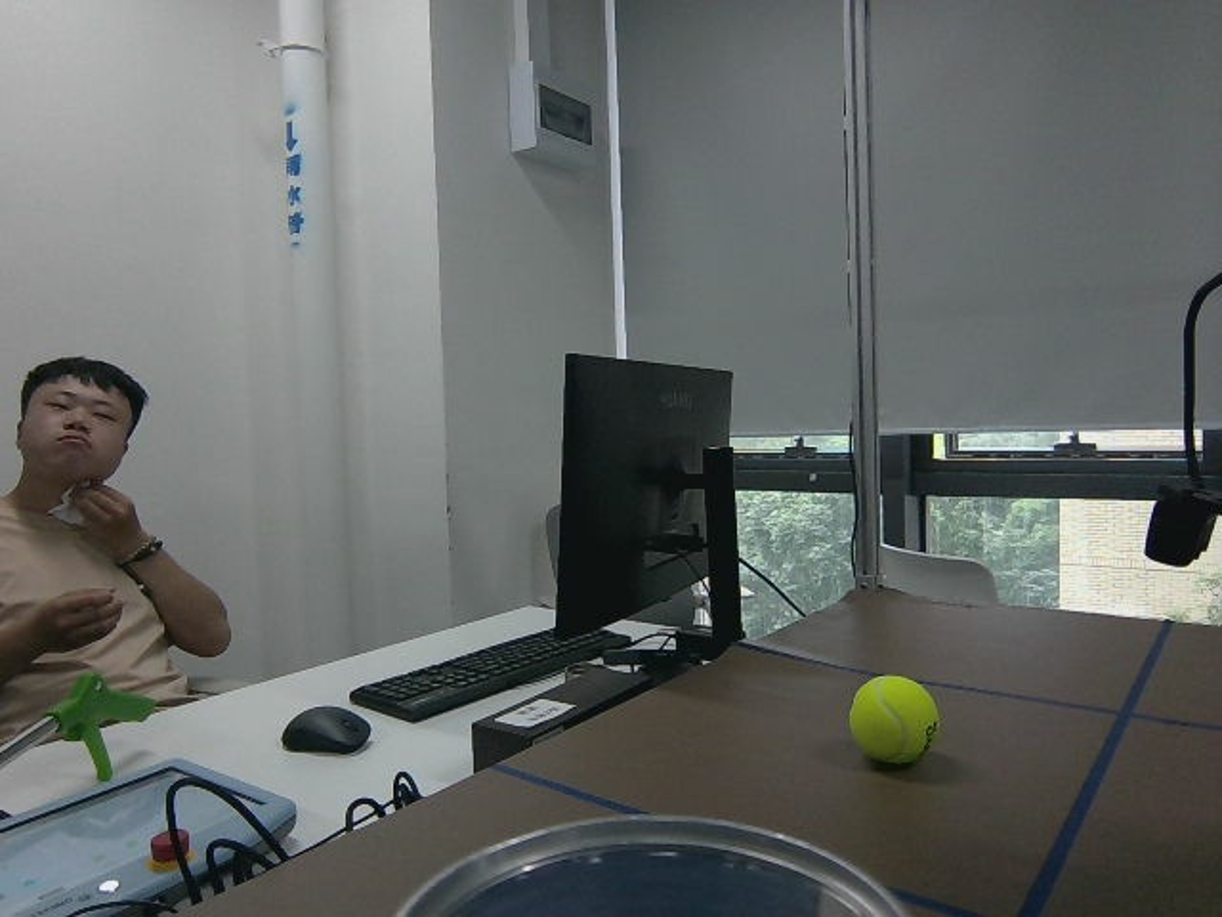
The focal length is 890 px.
Someone named the side of the yellow tennis ball that the monitor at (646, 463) is on and got it right. Which side did they name, right or left?
Left
Would the yellow tennis ball need a longer hook than the monitor to pull it in to the camera?
No
With equal real widths, which would appear narrower in the image: the monitor or the yellow tennis ball?
The monitor
If a scanner swept across the photo starting from its left edge, which would it reach first, the monitor or the yellow tennis ball?
The monitor
